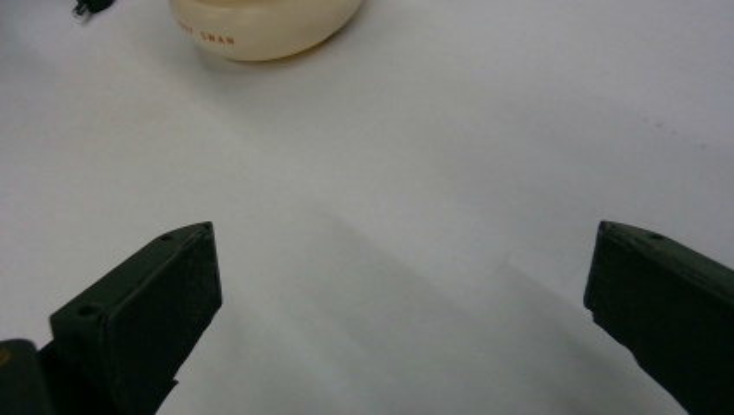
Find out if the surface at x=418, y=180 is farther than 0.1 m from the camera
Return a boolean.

True

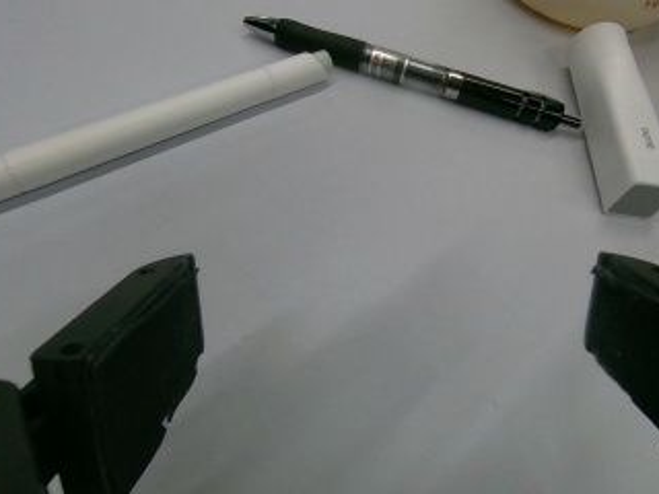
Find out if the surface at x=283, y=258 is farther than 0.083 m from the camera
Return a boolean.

True

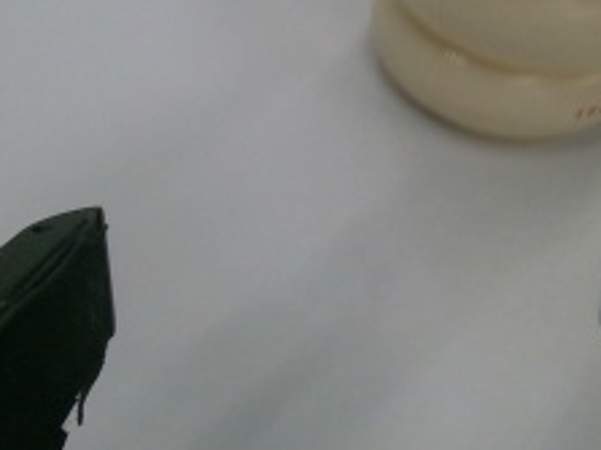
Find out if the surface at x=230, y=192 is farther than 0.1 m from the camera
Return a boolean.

True

